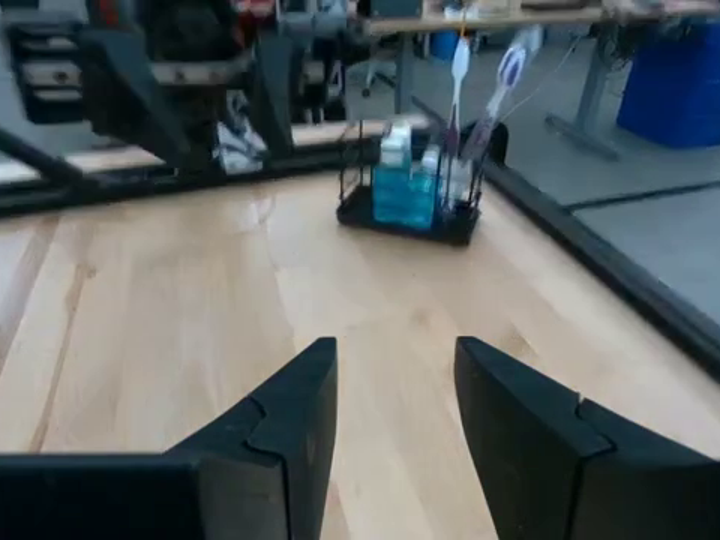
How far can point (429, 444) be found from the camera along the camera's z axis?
1.081 ft

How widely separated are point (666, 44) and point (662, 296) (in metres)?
3.065

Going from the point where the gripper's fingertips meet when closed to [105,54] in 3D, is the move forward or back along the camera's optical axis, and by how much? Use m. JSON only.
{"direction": "forward", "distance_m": 0.126}

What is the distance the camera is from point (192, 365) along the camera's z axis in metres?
0.388

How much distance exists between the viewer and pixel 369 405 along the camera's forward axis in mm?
356

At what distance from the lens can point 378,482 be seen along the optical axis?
1.008 feet

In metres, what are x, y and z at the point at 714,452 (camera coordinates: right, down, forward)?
(0.237, 0.122, 0.324)

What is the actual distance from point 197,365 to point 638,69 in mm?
3450

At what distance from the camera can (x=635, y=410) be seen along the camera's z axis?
0.352m

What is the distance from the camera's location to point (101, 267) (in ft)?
1.634

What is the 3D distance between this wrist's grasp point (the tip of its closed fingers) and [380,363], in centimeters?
28.6

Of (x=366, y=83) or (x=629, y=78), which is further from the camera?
(x=366, y=83)

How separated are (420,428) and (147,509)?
1.068 feet

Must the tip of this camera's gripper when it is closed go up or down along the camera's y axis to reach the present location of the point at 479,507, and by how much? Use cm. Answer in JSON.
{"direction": "down", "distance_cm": 12.7}

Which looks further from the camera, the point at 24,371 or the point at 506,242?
the point at 506,242

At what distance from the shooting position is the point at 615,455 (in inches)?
2.25

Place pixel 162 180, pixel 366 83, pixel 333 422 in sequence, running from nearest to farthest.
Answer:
pixel 333 422
pixel 162 180
pixel 366 83

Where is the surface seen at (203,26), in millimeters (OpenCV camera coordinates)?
(-92, -143, 279)

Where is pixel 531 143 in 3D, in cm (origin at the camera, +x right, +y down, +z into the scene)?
(108.1, -79.9, 305.4)

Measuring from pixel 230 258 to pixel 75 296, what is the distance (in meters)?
0.152

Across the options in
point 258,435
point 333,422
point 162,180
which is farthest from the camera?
point 162,180

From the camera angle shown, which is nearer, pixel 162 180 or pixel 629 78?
pixel 162 180

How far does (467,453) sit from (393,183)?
28.8cm

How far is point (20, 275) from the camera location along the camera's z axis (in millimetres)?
486

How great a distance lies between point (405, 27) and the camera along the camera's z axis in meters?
2.119

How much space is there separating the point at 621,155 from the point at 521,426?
3.264 m

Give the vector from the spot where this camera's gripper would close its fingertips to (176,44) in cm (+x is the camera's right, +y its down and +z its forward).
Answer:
(-11.4, -14.9, 16.5)
